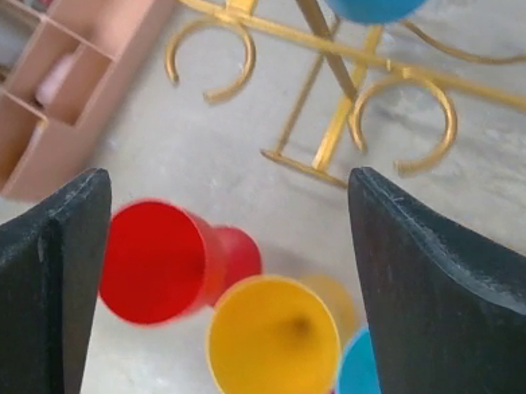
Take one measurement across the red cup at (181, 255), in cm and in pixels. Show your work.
Actual size ≈ 8.2 cm
Edges: (157, 323), (196, 217)
Size in pixels = sqrt((196 - 157)^2 + (323 - 217)^2) = 113 px
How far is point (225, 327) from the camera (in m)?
0.379
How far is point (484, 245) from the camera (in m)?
0.095
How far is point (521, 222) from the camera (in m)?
0.477
